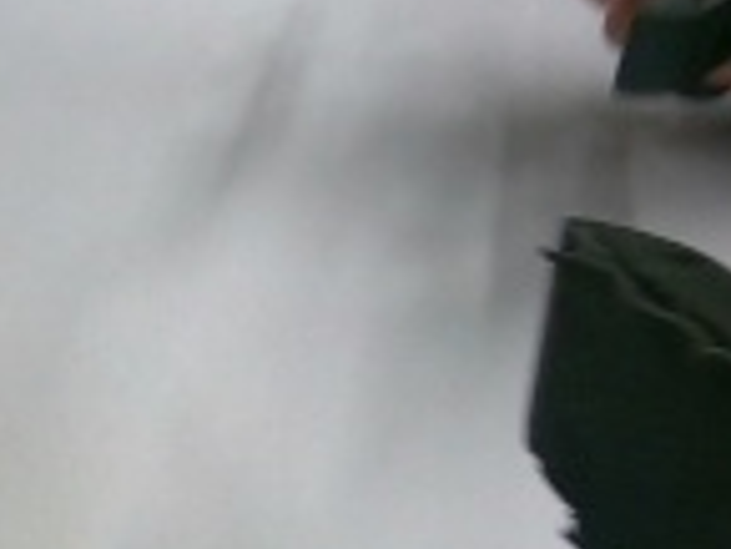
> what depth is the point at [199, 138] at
~338 millimeters.
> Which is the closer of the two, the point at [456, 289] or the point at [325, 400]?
The point at [325, 400].
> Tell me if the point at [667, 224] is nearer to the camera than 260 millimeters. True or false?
False.
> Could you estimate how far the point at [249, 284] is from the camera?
~293 millimeters.
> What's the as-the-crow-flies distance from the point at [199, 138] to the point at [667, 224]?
~140 millimeters.
